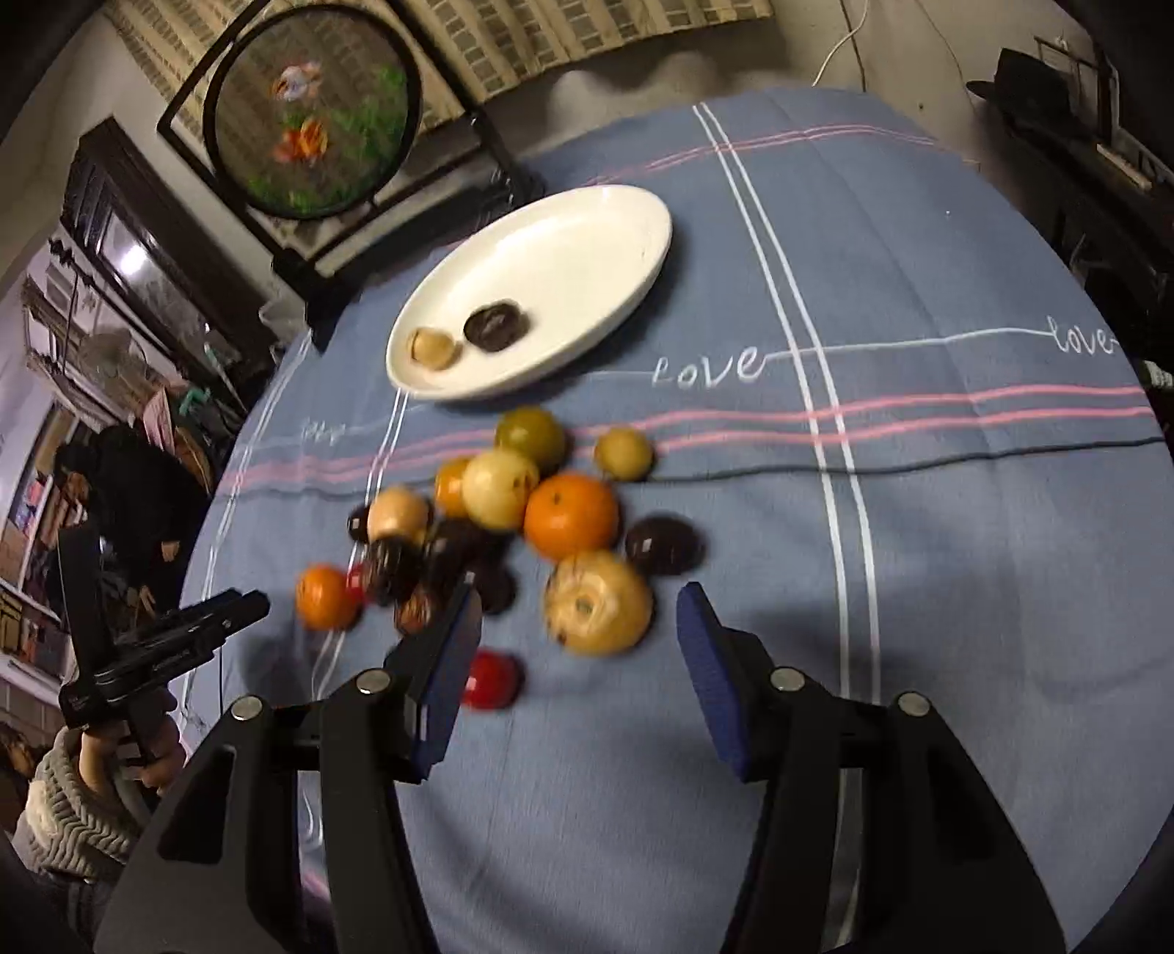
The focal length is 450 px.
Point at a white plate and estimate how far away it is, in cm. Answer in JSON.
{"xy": [580, 256], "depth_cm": 34.6}
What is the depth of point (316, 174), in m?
0.382
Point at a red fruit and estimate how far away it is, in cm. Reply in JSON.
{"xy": [495, 674], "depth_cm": 18.8}
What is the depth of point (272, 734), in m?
0.057
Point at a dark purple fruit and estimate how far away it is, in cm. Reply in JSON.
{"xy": [662, 544], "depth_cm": 18.3}
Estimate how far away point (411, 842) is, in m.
0.166
